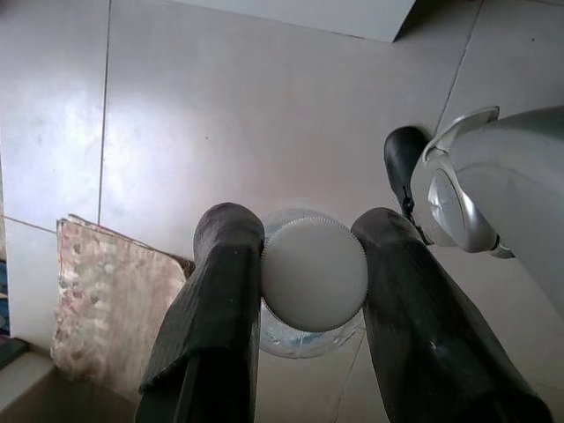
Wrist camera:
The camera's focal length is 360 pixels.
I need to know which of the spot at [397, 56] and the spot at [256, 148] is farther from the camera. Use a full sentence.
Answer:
Checking the spot at [397, 56] against the spot at [256, 148], the farther from the camera turns out to be the spot at [256, 148].
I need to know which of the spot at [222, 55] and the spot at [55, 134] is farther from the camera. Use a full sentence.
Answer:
Checking the spot at [222, 55] against the spot at [55, 134], the farther from the camera turns out to be the spot at [55, 134].
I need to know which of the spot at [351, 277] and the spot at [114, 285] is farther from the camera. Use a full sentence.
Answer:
Checking the spot at [351, 277] against the spot at [114, 285], the farther from the camera turns out to be the spot at [114, 285].
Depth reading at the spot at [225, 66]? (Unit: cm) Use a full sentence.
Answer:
Along the camera's viewing axis, the spot at [225, 66] is 59.1 cm out.
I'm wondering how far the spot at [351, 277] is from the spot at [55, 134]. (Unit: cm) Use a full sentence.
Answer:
The estimated distance from the spot at [351, 277] to the spot at [55, 134] is 79.2 cm.
